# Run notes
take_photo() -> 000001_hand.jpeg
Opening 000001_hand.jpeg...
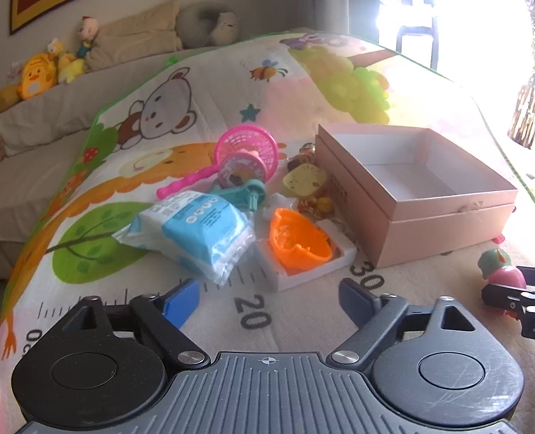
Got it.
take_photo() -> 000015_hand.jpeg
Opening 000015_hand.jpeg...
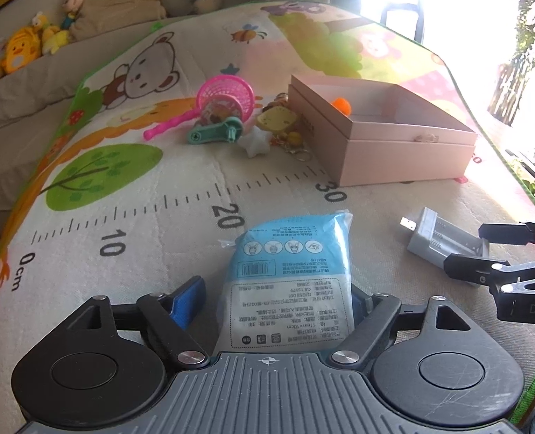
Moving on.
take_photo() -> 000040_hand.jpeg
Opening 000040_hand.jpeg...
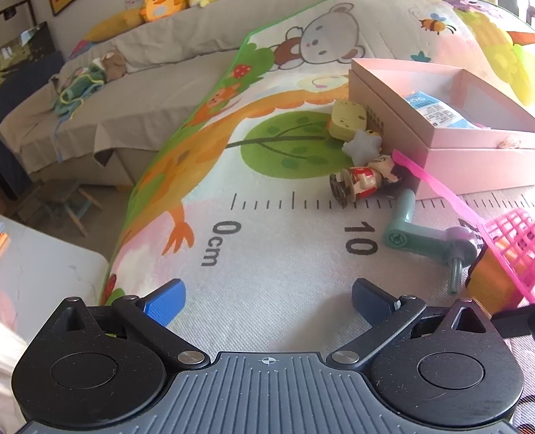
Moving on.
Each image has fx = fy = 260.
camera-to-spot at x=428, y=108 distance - 8 inches
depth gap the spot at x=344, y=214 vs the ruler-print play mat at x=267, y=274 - 1 inch
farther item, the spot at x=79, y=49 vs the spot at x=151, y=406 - the spot at x=79, y=49
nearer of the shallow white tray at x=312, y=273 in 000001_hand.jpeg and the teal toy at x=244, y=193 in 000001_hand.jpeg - the shallow white tray
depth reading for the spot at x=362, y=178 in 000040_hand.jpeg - 7 inches
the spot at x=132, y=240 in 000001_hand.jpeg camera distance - 8 inches
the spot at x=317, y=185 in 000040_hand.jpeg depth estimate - 9 inches
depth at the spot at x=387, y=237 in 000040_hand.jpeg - 6 inches
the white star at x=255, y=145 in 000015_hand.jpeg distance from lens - 11 inches
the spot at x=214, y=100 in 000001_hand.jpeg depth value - 21 inches
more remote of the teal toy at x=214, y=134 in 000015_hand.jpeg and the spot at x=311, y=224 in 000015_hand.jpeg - the teal toy at x=214, y=134 in 000015_hand.jpeg
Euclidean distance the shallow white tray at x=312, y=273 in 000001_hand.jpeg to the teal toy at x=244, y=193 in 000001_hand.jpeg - 5 inches
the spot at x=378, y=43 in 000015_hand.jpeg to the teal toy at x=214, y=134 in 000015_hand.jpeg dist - 19 inches
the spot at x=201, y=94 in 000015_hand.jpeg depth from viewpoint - 13 inches
